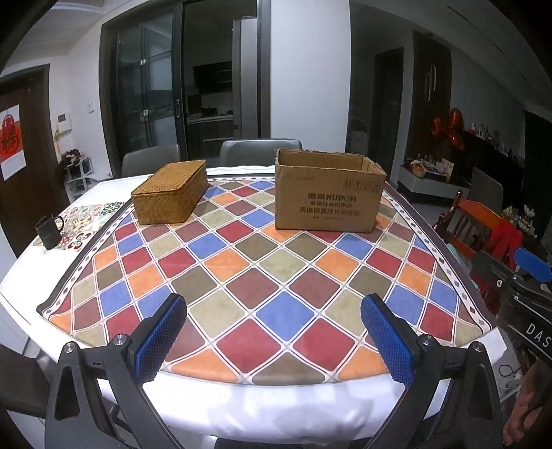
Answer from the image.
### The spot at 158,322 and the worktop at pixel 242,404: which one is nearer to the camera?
the spot at 158,322

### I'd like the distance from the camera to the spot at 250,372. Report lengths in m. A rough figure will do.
about 0.23 metres

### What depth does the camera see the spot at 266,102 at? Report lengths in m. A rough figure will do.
about 1.34 metres

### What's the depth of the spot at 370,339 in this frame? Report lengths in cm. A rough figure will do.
about 26 centimetres

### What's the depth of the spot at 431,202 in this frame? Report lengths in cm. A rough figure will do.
about 224 centimetres

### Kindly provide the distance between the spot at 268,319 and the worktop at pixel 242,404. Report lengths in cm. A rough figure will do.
about 13 centimetres

